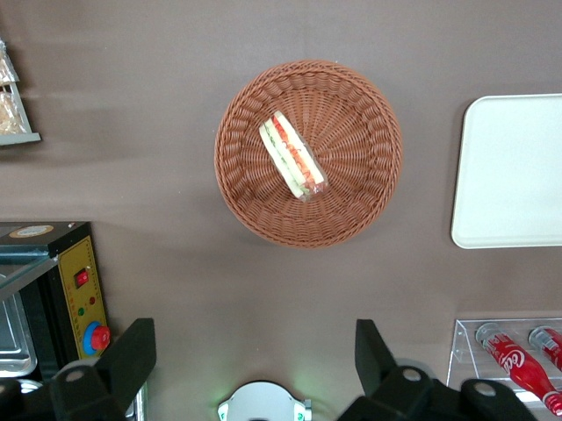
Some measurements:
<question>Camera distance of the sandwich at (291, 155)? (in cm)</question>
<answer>About 49.4 cm from the camera.</answer>
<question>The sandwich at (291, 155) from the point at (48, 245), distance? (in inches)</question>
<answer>I get 15.3 in.</answer>
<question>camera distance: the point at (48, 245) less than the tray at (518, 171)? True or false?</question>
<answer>True.</answer>
